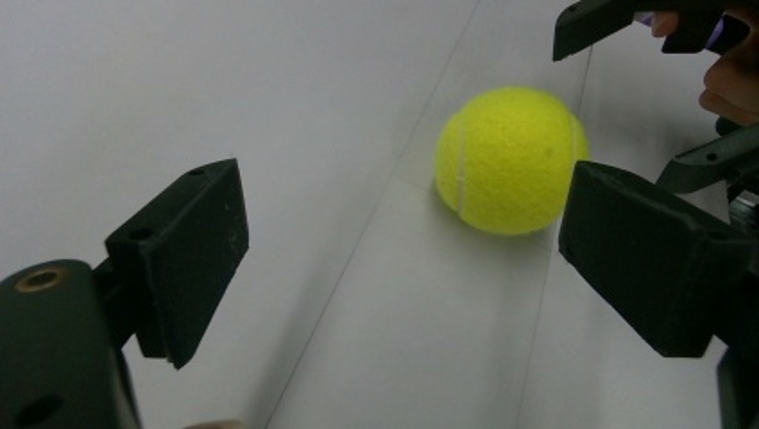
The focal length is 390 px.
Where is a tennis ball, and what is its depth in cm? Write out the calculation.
Pixel: (512, 143)
Opposite edges: (476, 227), (539, 91)
Span in the image = sqrt((539 - 476)**2 + (227 - 91)**2) = 150 px
Physical span ~ 6.3 cm
Depth = focal length * physical span / span in the image = 390 * 6.3 / 150 = 16.4 cm
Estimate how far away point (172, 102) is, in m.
0.196
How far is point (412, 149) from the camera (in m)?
0.216
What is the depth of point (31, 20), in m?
0.201
